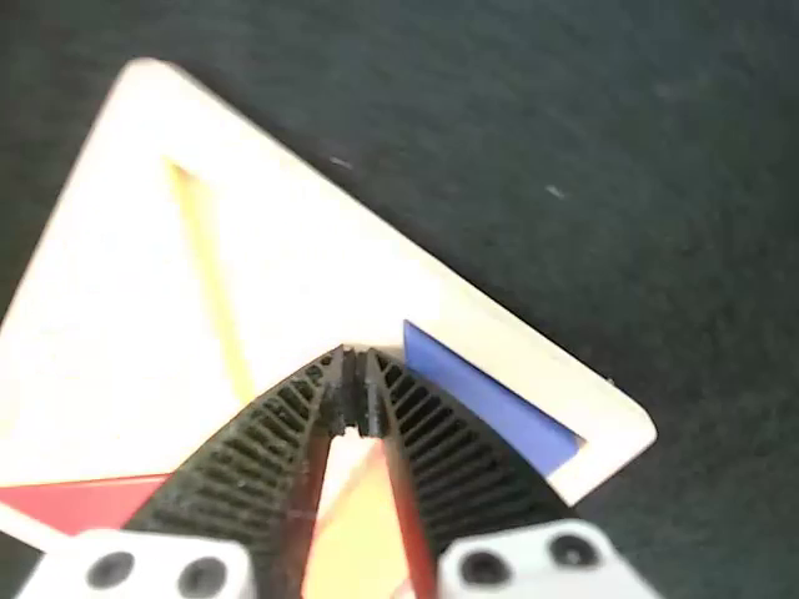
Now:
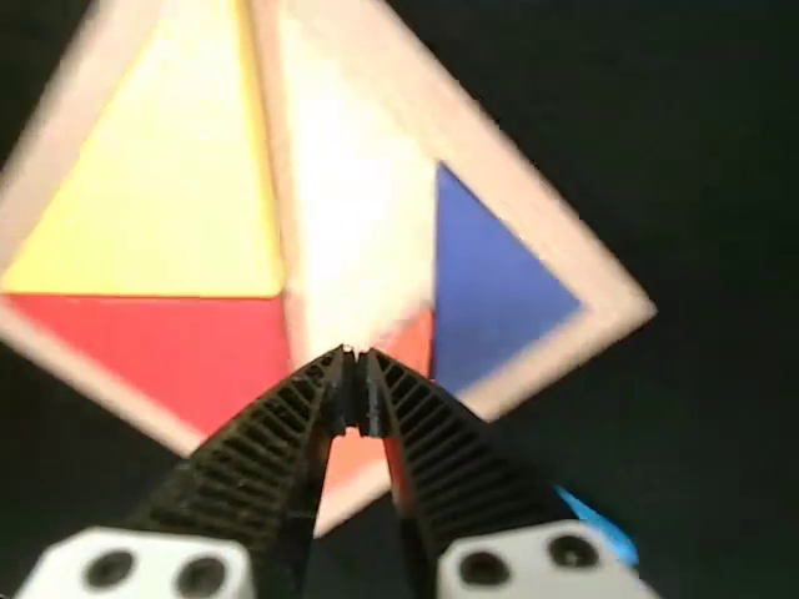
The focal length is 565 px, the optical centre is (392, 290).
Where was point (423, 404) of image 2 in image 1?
on the gripper
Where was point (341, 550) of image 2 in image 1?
out of view
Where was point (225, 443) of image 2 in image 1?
on the gripper
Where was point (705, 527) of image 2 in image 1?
out of view
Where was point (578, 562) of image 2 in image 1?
on the gripper
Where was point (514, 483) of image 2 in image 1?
on the gripper
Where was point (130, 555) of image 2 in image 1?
on the gripper
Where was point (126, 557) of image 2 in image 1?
on the gripper
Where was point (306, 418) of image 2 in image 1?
on the gripper
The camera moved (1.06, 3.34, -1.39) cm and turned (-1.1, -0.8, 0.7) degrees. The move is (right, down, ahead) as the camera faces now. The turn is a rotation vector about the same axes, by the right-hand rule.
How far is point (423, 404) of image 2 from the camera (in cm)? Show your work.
Same point in image 1: it moves with the camera, so can't triangulate
Depth ≈ 10.9 cm
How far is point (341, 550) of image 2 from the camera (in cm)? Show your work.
Same point in image 1: out of view, so can't triangulate
Depth ≈ 20.0 cm
